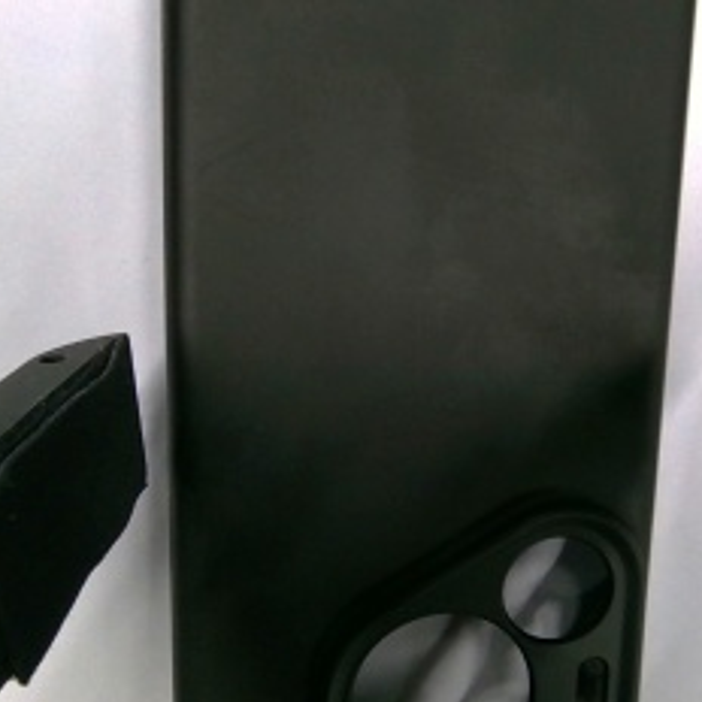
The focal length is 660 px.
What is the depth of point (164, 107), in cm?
9.1
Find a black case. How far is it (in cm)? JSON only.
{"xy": [425, 146], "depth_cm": 8.7}
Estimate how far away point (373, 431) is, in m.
0.091
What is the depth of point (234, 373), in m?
0.087
